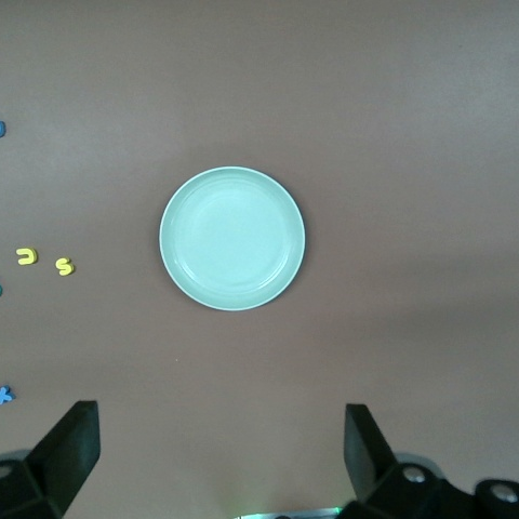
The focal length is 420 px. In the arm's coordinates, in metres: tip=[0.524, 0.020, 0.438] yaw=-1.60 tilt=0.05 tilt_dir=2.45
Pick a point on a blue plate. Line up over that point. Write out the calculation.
Blue plate: pixel (233, 237)
Where the gripper would land: (252, 254)
Gap right in the image ≈ -0.028 m
Gap up in the image ≈ 0.024 m
Image right, in the arm's axes = (cos(yaw), sin(yaw)) = (cos(-1.60), sin(-1.60)) = (-0.029, -1.000)
Image up, in the arm's axes = (-sin(yaw), cos(yaw)) = (1.000, -0.029)
Move = gap right × image right + gap up × image up = -0.028 × (-0.029, -1.000) + 0.024 × (1.000, -0.029) = (0.025, 0.027) m
Goal = tip + move = (0.524, 0.020) + (0.025, 0.027) = (0.549, 0.047) m
Distance to move = √(0.025² + 0.027²) = 0.037 m
Lined up already (within 0.02 m)? 0.037 ≥ 0.02, so no
